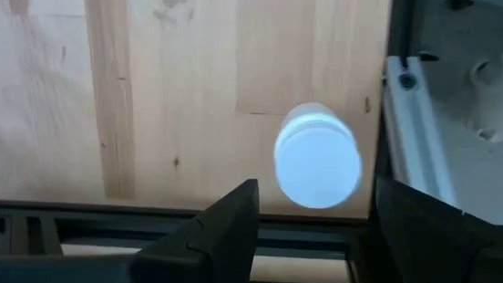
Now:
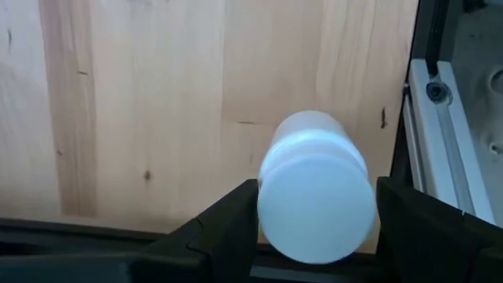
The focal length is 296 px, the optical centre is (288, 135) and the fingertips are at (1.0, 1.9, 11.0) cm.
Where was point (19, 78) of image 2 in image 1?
[70, 85]
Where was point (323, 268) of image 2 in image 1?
[322, 229]
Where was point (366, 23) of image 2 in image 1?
[349, 28]
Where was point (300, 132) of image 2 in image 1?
[301, 117]
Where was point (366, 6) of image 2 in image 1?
[349, 15]
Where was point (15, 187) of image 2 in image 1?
[67, 176]
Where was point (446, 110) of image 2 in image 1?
[414, 95]
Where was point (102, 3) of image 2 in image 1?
[137, 22]
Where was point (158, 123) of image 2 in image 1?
[184, 118]
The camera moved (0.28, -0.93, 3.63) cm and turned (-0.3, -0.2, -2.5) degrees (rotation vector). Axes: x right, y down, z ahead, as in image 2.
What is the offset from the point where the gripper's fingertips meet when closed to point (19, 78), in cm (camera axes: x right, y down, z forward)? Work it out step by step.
Match in image 1: (70, 85)
Lens distortion: small
Corrected for the turn = (70, 85) rotated by (0.3, 0.2, 2.5) degrees = (74, 74)
Disparity in x = 74 - 19 = 55 px
Pixels from centre = 74 - 288 = -214 px
Depth = (focal length · move right - pixels from centre · move ahead) / disparity = (296 · 0.28 - (-214) · 3.63) / 55 = (82.88 - (-776.82)) / 55 = 859.7 / 55 = 15.6 cm
Right of the camera ≈ -14.4 cm
Down from the camera ≈ -3.1 cm
From the fingertips = (right, down, depth) - fingertips = (-14.4, -3.1, 15.6) - (1.0, 1.9, 11.0) = (-15.4, -5.0, 4.6) cm
Between the fingers? no
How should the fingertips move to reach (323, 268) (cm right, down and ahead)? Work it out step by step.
Match in image 1: (322, 229)
Lens distortion: small
Corrected for the turn = (322, 229) rotated by (0.3, 0.2, 2.5) degrees = (319, 229)
Disparity in y = 229 - 268 = -39 px
Pixels from centre = 229 - 135 = 94 px
Depth = (focal length · move down - pixels from centre · move ahead) / disparity = (296 · (-0.93) - 94 · 3.63) / (-39) = (-275.28 - 341.22) / (-39) = -616.5 / (-39) = 15.8 cm
Right of the camera = (x - centre x) · depth / focal length = (323 - 288) · 15.8 / 296 = 1.9 cm
Down from the camera = (y - centre y) · depth / focal length = (268 - 135) · 15.8 / 296 = 7.1 cm
From the fingertips = (right, down, depth) - fingertips = (1.9, 7.1, 15.8) - (1.0, 1.9, 11.0) = (0.9, 5.2, 4.8) cm
Between the fingers? no
